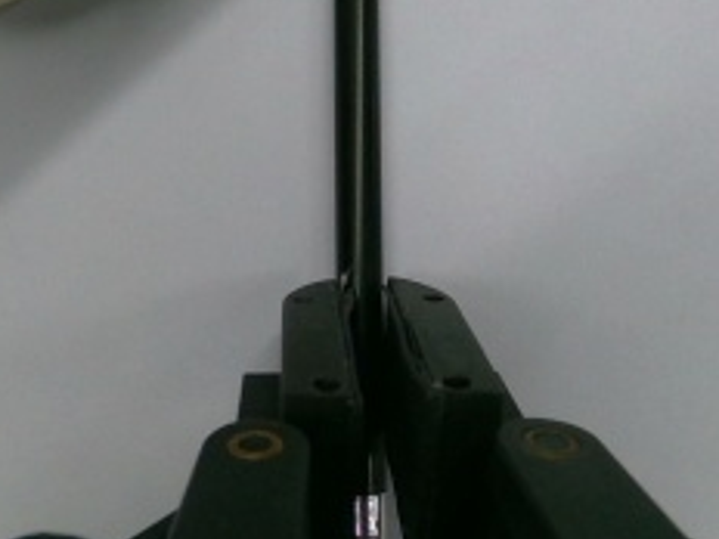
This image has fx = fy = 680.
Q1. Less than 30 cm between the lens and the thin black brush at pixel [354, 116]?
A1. Yes.

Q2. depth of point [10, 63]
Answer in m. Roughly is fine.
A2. 0.11 m.

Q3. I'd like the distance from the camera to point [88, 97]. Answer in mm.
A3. 113 mm.

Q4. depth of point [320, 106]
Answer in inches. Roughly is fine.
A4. 5 in.

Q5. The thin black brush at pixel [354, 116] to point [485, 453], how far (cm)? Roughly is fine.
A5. 6 cm.

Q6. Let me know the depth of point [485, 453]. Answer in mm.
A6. 73 mm.

